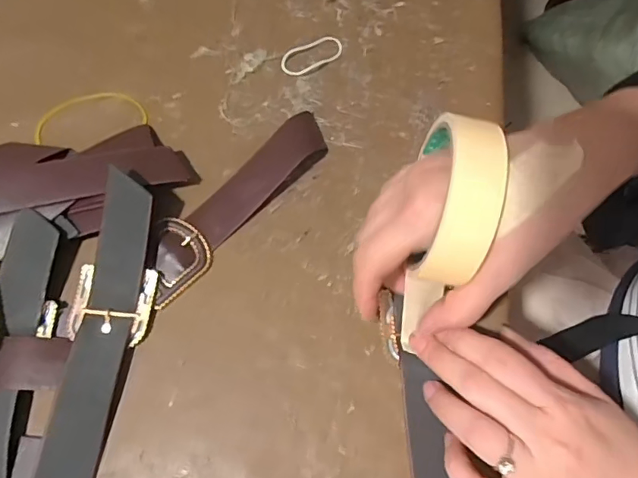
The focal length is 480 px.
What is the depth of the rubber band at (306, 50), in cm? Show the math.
Edge pixels: (280, 69), (342, 44)
Real span ≈ 5.2 cm
Span in pixels = √((342 − 280)² + (69 − 44)²) = 67 px
Distance from the camera = focal length × real span ÷ span in pixels = 480 × 5.2 ÷ 67 = 37.3 cm
